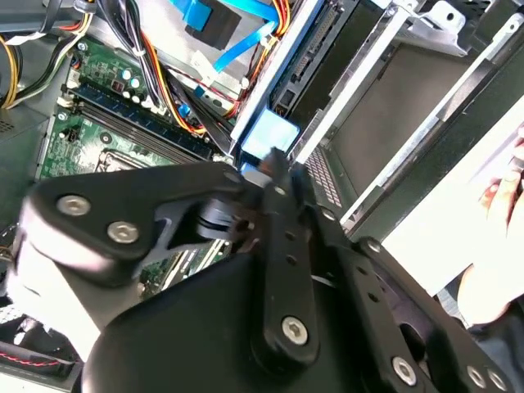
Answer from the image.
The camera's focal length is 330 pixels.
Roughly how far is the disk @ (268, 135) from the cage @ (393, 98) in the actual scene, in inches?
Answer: about 5.0 inches
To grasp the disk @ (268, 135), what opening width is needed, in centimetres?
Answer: about 2.3 centimetres
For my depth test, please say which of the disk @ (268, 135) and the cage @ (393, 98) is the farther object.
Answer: the cage
